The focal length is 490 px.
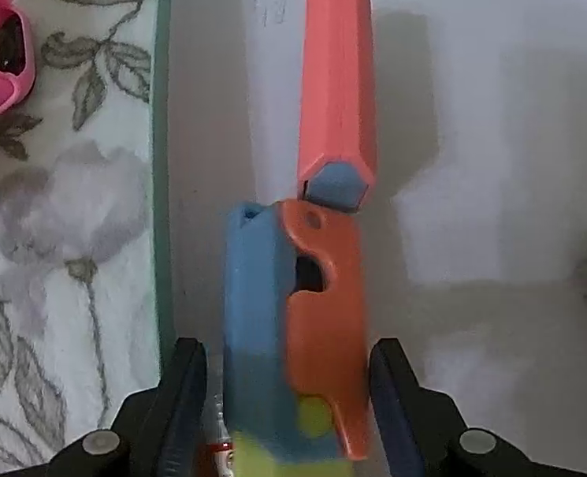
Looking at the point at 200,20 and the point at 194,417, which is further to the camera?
the point at 200,20

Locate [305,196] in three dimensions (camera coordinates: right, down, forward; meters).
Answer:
(0.003, -0.011, 0.133)

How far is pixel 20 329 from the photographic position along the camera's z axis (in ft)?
0.472

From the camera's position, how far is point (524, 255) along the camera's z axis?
0.162 m

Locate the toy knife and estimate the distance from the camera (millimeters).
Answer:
(295, 357), 111 millimeters

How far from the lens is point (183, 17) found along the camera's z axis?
17.7 cm

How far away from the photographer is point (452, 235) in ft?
0.531

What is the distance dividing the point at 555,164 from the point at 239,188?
125 mm

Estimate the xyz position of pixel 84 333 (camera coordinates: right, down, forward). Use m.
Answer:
(-0.068, 0.031, 0.146)

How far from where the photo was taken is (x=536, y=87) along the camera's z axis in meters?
0.183

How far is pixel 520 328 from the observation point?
0.508ft

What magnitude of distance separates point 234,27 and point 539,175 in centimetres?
13.3

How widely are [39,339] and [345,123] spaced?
11.9cm

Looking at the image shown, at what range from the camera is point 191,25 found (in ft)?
0.579

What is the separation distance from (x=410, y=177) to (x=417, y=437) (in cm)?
10.6

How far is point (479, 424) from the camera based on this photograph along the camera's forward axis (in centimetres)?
14.5

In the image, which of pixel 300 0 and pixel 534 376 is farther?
pixel 300 0

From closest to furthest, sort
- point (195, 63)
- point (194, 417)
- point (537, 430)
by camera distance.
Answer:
1. point (194, 417)
2. point (537, 430)
3. point (195, 63)
